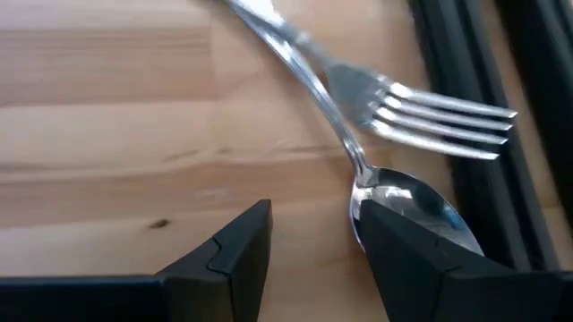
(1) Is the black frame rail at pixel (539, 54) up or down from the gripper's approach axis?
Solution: Up.
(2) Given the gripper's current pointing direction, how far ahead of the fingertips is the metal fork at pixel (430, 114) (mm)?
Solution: 22 millimeters.
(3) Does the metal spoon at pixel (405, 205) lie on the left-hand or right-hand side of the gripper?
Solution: Right.
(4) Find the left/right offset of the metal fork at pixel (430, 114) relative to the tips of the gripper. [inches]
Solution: 2 inches to the right.
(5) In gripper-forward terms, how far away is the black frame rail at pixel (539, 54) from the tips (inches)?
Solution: 2 inches.
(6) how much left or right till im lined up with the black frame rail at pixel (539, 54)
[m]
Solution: 0.10 meters to the right.
